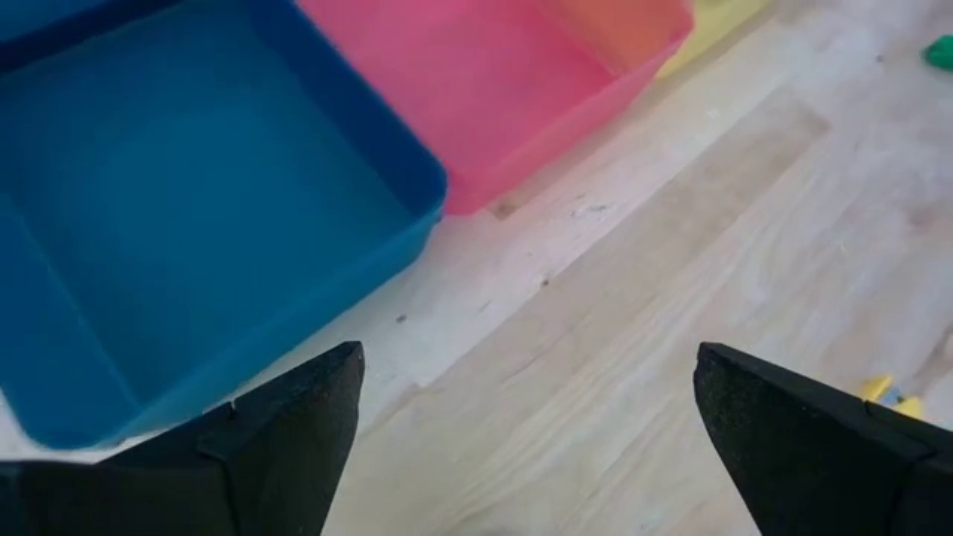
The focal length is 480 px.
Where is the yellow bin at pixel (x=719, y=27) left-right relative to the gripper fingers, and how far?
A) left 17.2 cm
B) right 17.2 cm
B) right 17.2 cm
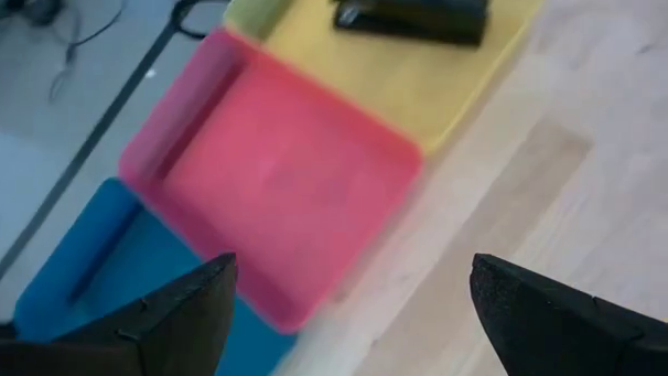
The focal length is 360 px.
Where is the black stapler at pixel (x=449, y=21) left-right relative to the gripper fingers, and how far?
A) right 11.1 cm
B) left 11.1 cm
A) right 11.1 cm
